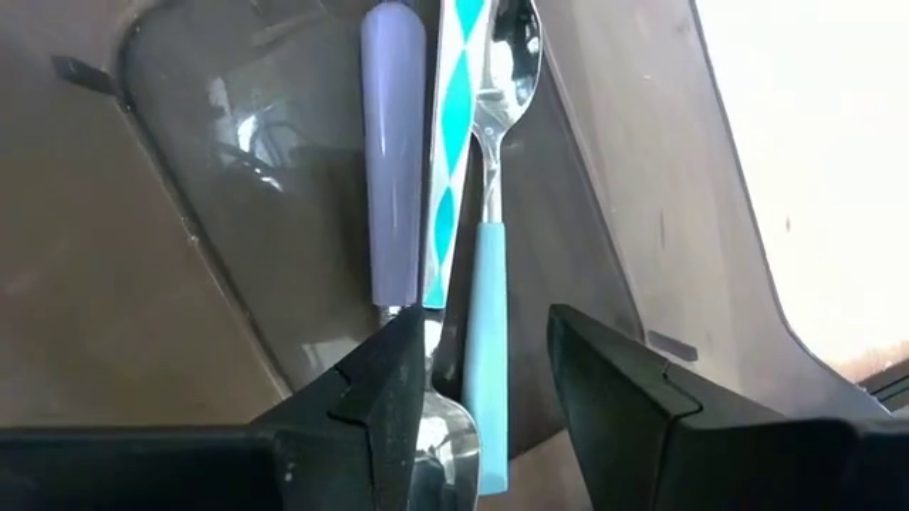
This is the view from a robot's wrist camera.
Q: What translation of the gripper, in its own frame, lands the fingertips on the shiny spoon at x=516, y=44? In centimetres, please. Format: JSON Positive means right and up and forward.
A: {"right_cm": 0.8, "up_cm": 6.6, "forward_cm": 5.6}
